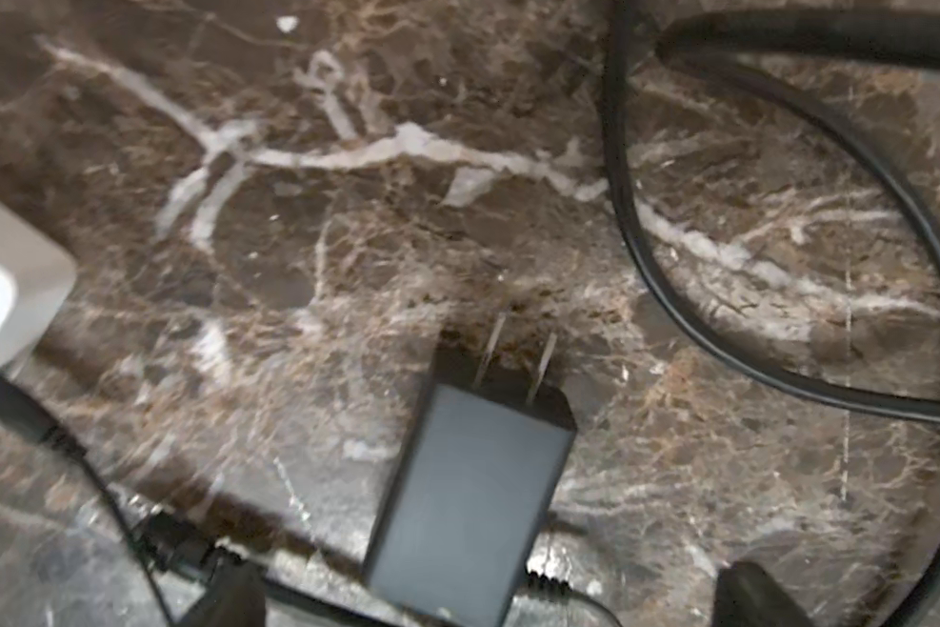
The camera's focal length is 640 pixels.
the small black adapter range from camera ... 14 centimetres
